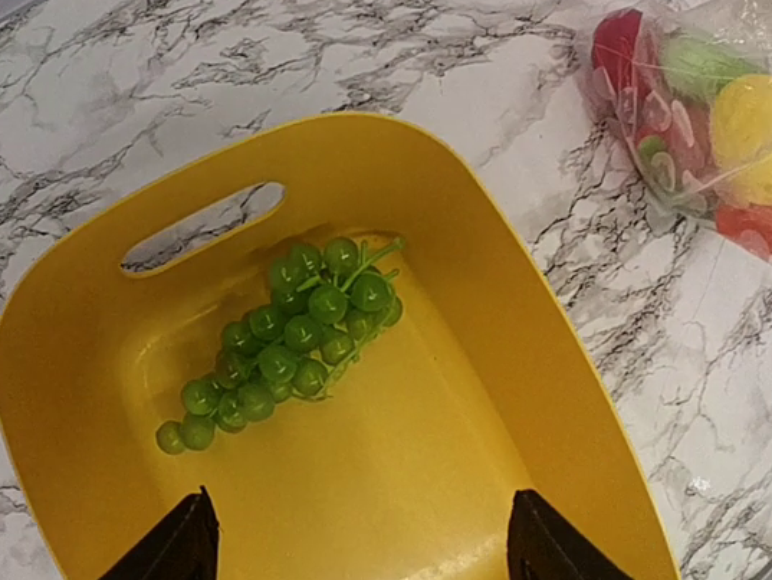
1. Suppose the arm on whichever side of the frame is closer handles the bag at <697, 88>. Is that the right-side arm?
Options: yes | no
yes
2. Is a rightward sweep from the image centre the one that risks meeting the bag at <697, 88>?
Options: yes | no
yes
